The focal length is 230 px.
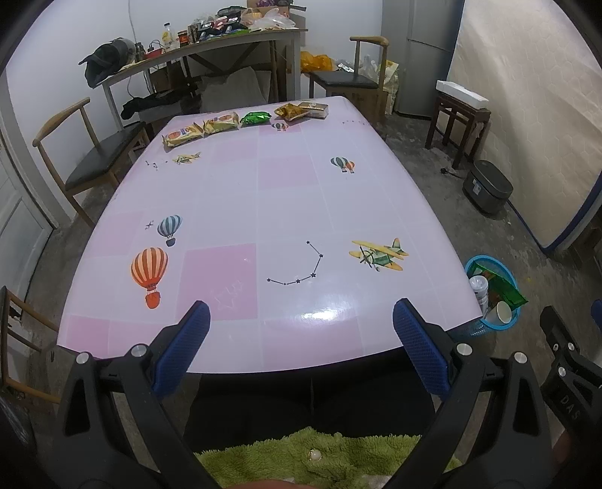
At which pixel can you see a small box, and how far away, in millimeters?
(316, 109), 523 millimeters

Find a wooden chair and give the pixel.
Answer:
(90, 151)

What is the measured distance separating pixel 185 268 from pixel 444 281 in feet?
1.03

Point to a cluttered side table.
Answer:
[211, 41]

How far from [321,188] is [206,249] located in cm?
18.9

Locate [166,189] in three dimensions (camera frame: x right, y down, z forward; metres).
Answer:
(-0.250, -0.091, 0.363)

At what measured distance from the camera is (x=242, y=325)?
0.21 meters

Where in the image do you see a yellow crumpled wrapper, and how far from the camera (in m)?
[288, 111], 0.504 m

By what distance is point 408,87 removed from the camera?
1559 mm

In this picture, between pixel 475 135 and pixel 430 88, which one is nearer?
pixel 475 135

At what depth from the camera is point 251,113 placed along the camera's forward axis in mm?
518

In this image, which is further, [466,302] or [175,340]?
[466,302]

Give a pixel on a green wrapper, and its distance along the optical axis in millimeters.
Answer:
[256, 117], 508 millimeters

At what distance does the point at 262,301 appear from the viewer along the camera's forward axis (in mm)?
232

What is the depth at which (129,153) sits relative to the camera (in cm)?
115.6

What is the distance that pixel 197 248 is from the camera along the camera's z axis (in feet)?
0.91

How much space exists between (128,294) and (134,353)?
235mm

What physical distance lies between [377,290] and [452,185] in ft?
4.21

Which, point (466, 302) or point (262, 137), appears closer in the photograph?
point (466, 302)

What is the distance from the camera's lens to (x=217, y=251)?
0.27 meters

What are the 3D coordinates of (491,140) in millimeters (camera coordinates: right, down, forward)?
(1310, -687, 1103)

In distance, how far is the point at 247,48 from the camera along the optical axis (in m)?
1.40

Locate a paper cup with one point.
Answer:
(504, 312)
